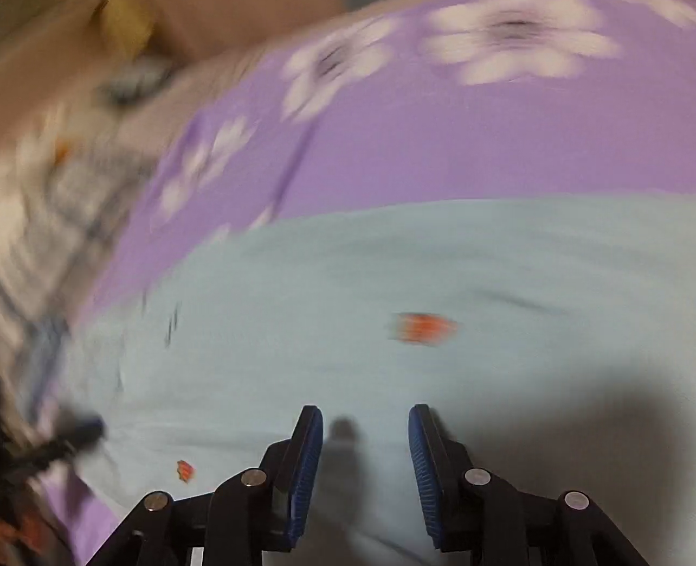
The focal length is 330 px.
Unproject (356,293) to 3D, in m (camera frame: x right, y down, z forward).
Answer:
(0.004, 0.006, 0.176)

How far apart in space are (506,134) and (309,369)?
8.36 inches

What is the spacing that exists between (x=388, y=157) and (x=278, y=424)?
217 mm

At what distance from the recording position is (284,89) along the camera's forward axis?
0.555m

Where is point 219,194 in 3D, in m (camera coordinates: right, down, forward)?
(-0.186, -0.134, 0.453)

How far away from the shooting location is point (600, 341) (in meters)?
0.098

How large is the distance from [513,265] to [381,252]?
7.3 cm

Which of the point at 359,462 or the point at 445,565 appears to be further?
the point at 359,462

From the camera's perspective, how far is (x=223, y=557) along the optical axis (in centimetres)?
4.5

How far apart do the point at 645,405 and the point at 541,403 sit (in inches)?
1.62

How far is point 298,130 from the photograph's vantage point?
1.460 feet

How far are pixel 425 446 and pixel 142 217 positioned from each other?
2.421 feet

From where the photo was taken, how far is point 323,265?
0.204m

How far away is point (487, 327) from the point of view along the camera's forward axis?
12.7 centimetres

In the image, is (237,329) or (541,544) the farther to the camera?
(237,329)

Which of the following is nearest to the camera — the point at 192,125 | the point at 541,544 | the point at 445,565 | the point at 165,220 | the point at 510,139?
the point at 541,544

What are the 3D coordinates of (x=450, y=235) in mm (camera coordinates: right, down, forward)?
(53, -26, 169)

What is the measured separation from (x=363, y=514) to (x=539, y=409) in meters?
0.075

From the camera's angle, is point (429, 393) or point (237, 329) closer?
point (429, 393)

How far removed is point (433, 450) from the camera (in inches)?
3.32

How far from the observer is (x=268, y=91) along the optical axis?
0.579 meters

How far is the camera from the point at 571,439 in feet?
0.273

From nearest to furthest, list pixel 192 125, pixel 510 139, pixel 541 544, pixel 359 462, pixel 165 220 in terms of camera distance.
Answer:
pixel 541 544, pixel 359 462, pixel 510 139, pixel 165 220, pixel 192 125
